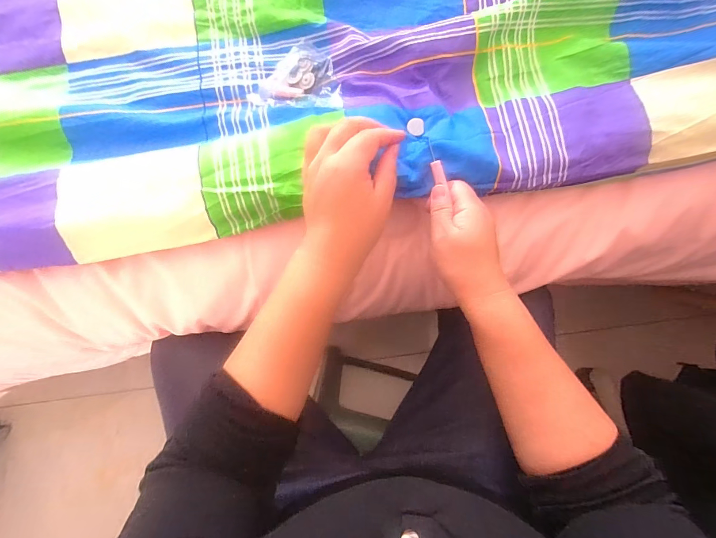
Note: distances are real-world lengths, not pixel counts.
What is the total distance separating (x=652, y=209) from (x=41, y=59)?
0.723m

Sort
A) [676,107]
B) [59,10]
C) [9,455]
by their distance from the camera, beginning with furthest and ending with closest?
[9,455] > [59,10] > [676,107]

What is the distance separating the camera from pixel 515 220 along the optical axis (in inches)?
16.22

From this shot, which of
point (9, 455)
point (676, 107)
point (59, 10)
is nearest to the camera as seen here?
point (676, 107)

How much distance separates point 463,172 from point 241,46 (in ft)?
0.975

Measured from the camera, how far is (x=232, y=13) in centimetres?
41.0

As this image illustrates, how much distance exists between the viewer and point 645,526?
0.252 metres

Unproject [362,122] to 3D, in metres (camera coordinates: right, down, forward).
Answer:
(0.004, -0.128, 0.311)

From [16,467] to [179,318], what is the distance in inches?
42.03

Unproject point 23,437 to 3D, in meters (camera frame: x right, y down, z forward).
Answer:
(-0.949, 0.478, 1.002)

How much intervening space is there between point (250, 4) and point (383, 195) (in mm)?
296

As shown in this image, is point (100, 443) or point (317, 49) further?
point (100, 443)

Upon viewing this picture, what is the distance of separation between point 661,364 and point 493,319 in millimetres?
719

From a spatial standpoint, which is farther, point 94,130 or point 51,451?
point 51,451

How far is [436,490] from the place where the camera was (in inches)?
10.39

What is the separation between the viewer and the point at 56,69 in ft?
1.336

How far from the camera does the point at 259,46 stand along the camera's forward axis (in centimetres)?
41.0

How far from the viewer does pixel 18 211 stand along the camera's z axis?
374mm

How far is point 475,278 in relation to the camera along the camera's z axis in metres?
0.320

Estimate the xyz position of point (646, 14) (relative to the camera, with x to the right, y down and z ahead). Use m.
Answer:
(0.321, -0.283, 0.394)

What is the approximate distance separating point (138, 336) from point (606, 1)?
0.681 m

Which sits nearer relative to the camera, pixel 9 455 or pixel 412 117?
pixel 412 117

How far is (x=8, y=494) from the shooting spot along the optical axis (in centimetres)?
100.4
